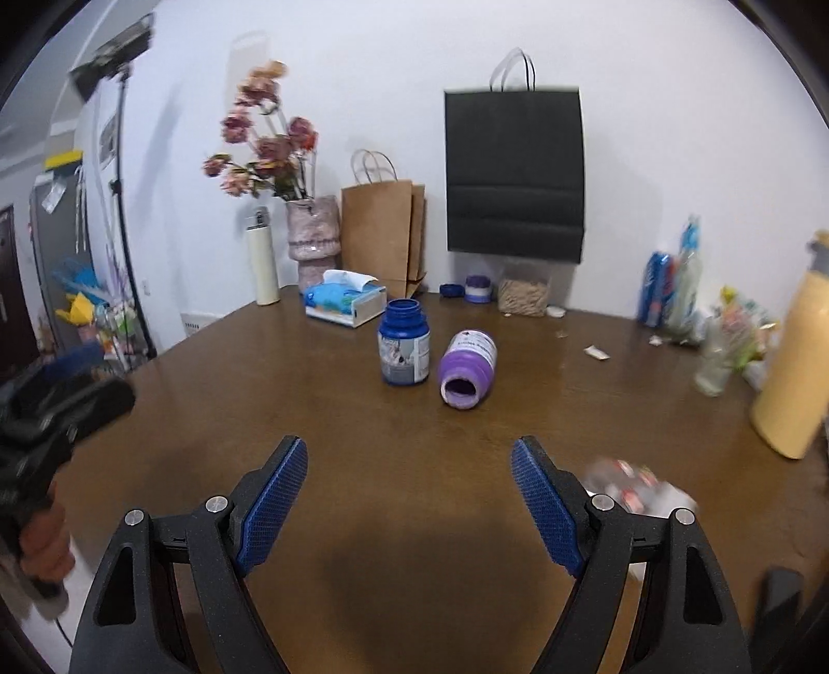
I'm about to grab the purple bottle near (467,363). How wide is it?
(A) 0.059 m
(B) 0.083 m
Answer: A
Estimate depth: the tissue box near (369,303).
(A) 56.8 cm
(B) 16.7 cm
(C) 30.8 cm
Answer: A
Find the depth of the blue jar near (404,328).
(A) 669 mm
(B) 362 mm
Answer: B
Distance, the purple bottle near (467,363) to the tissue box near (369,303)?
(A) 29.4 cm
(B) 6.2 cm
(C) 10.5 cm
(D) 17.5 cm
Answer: A
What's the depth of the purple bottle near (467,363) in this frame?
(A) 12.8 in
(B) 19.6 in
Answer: A
